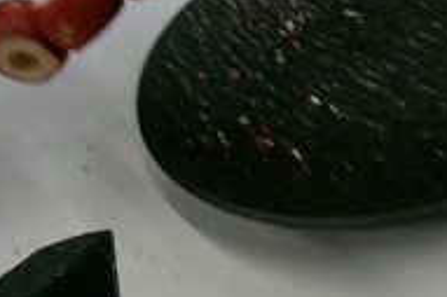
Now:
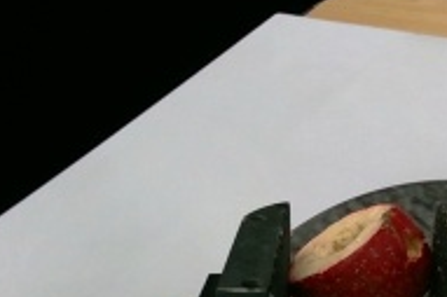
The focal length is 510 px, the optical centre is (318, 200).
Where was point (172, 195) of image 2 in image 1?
out of view
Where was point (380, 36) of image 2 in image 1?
out of view
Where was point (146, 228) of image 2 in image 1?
out of view
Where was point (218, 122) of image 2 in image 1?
out of view
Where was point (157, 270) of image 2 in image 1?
hidden
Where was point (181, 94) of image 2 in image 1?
out of view
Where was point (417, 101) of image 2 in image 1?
out of view
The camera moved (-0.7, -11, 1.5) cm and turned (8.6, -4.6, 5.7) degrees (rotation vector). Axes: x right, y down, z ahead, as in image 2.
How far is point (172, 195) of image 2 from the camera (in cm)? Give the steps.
Same point in image 1: out of view, so can't triangulate
Depth ≈ 40.2 cm
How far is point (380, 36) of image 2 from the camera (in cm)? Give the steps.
Same point in image 1: out of view, so can't triangulate
Depth ≈ 46.9 cm
